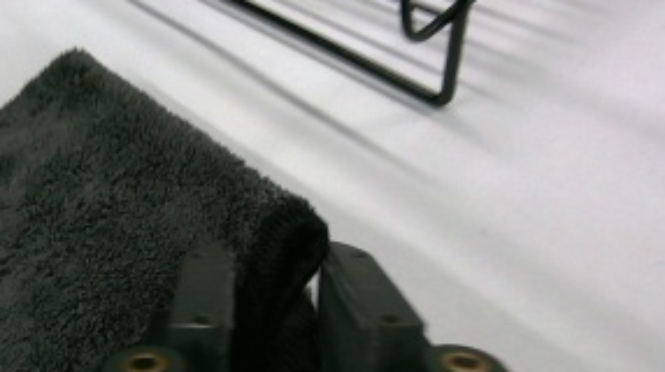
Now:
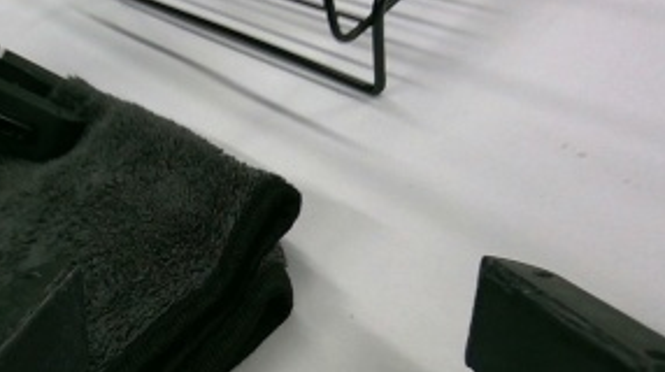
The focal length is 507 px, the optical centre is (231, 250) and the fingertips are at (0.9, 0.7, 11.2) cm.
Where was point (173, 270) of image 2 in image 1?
[176, 332]
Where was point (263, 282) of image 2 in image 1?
[284, 364]
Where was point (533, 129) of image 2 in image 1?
[645, 168]
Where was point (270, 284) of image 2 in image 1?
[293, 367]
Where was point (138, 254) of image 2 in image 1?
[135, 305]
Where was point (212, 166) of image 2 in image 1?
[225, 185]
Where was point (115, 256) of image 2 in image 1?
[105, 305]
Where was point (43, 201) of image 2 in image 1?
[22, 218]
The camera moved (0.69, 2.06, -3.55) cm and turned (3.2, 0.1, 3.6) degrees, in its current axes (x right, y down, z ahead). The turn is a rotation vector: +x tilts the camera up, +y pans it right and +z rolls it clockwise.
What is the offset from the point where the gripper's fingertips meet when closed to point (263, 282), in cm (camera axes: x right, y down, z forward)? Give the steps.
Same point in image 1: (284, 364)
Lens distortion: small
Corrected for the turn = (284, 364) rotated by (-3.2, -0.1, -3.6) degrees = (292, 391)
Shift in y = 391 - 282 = 109 px
Pixels from centre = 391 - 250 = 141 px
Depth = (focal length · move down - pixels from centre · move ahead) / shift = (507 · 2.06 - 141 · (-3.55)) / 109 = (1044.42 - (-500.55)) / 109 = 1544.97 / 109 = 14.2 cm
Right of the camera = (x - centre x) · depth / focal length = (263 - 231) · 14.2 / 507 = 0.9 cm
Down from the camera = (y - centre y) · depth / focal length = (282 - 250) · 14.2 / 507 = 0.9 cm
From the fingertips = (right, down, depth) - fingertips = (0.9, 0.9, 14.2) - (0.9, 0.7, 11.2) = (0.0, 0.2, 3.0) cm
Would the fingertips close on that exact spot? no
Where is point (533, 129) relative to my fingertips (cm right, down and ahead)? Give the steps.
Same point in image 1: (645, 168)
Lens distortion: small
Corrected for the turn = (645, 168) rotated by (-3.2, -0.1, -3.6) degrees = (635, 171)
Shift in x = 635 - 533 = 102 px
Pixels from centre = 635 - 231 = 404 px
Depth = (focal length · move right - pixels from centre · move ahead) / shift = (507 · 0.69 - 404 · (-3.55)) / 102 = (349.83 - (-1434.2)) / 102 = 1784.03 / 102 = 17.5 cm
Right of the camera = (x - centre x) · depth / focal length = (533 - 231) · 17.5 / 507 = 10.4 cm
Down from the camera = (y - centre y) · depth / focal length = (129 - 250) · 17.5 / 507 = -4.2 cm
From the fingertips = (right, down, depth) - fingertips = (10.4, -4.2, 17.5) - (0.9, 0.7, 11.2) = (9.5, -4.9, 6.3) cm
Would the fingertips close on that exact spot? no
